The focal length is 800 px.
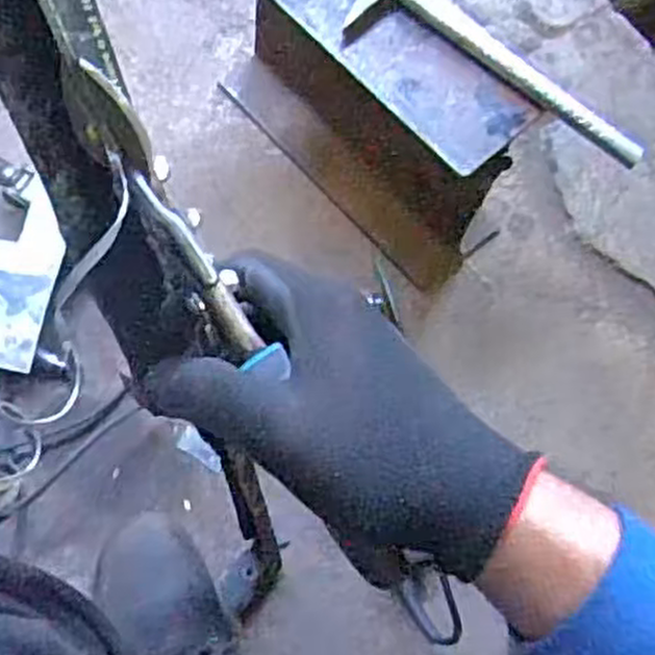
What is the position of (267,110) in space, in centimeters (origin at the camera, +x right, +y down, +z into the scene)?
(-7.3, -26.2, 93.9)

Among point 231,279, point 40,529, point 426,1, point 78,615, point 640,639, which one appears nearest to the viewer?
point 640,639

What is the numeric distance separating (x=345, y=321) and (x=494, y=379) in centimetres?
59.6

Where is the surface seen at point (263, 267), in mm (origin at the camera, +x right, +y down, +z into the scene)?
(-28, -27, 348)

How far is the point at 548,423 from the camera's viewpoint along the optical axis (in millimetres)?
878

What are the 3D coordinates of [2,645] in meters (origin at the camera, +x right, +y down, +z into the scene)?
(-0.142, 0.136, 0.361)

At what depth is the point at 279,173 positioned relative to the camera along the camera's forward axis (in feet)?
3.014

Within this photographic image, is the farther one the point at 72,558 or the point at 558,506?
the point at 72,558

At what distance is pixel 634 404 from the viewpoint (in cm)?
88.7

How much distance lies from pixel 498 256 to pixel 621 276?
135mm

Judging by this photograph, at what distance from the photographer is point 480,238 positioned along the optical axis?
0.925m

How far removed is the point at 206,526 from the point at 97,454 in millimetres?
129

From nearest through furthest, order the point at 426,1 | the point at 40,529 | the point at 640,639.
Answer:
the point at 640,639, the point at 426,1, the point at 40,529

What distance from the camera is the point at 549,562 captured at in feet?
0.951

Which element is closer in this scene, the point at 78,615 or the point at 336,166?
the point at 78,615

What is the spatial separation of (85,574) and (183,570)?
0.373 ft

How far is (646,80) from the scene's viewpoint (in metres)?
0.967

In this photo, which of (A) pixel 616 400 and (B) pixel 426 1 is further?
(A) pixel 616 400

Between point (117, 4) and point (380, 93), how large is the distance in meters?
0.462

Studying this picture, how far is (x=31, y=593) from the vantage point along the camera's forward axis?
393 mm

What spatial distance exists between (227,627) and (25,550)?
204 mm

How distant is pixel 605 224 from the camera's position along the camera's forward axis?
925 mm

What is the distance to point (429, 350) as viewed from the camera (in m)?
0.878
